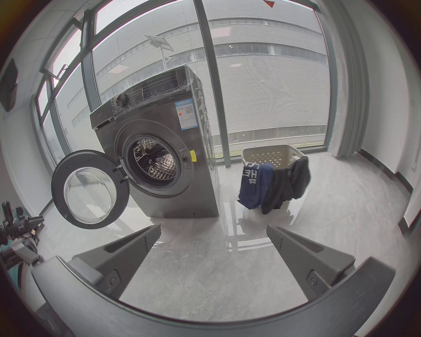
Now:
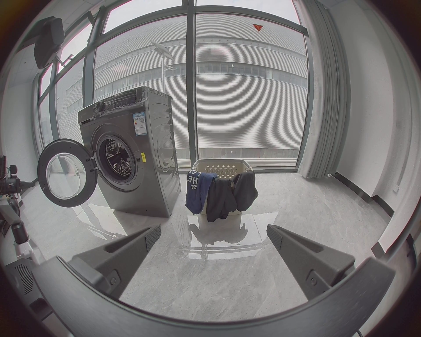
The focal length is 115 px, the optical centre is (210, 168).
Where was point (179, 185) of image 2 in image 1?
[218, 179]
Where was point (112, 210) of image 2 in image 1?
[149, 218]
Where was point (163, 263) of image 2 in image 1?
[228, 267]
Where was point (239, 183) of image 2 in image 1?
[298, 171]
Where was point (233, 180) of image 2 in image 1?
[291, 168]
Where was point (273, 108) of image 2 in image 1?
[299, 86]
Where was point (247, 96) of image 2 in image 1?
[273, 75]
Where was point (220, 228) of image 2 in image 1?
[275, 218]
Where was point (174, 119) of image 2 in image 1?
hidden
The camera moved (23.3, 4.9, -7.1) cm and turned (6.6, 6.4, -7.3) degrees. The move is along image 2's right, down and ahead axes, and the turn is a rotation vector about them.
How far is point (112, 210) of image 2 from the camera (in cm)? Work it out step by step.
Match in image 1: (149, 218)
Lens distortion: too large to triangulate
Depth by eye: about 79.5 cm
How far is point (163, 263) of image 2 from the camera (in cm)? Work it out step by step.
Match in image 1: (228, 267)
Lens distortion: too large to triangulate
Depth by eye: about 48.4 cm
